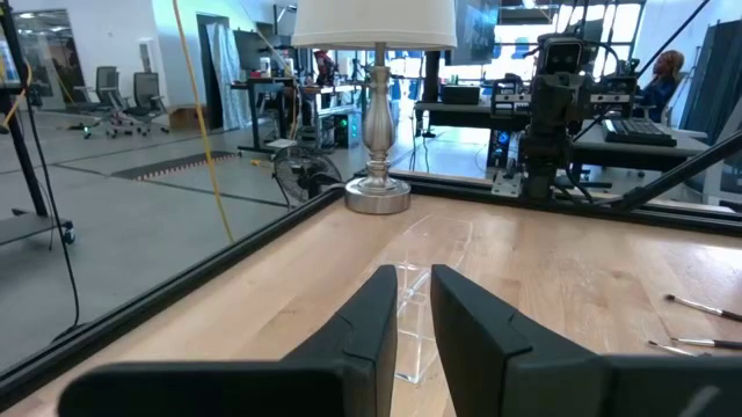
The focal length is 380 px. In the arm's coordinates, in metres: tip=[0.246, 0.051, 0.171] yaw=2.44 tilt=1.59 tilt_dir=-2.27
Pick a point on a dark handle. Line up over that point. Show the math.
Dark handle: at (722, 343)
Spot straight below the gripper: below the picture
Error right in the picture ≈ 0.331 m
Error up in the picture ≈ 0.202 m
Picture right, in the arm's axes = (cos(yaw), sin(yaw)) = (cos(2.44), sin(2.44)) = (-0.764, 0.645)
Picture up, in the arm's axes = (-sin(yaw), cos(yaw)) = (-0.645, -0.764)
Move = error right × picture right + error up × picture up = 0.331 × (-0.764, 0.645) + 0.202 × (-0.645, -0.764) = (-0.383, 0.059) m
New position = tip + move = (0.246, 0.051) + (-0.383, 0.059) = (-0.137, 0.110) m
Distance to move = √((-0.383)² + 0.059²) = 0.388 m
Lined up to begin with (within 0.02 m)? 0.388 ≥ 0.02, so no
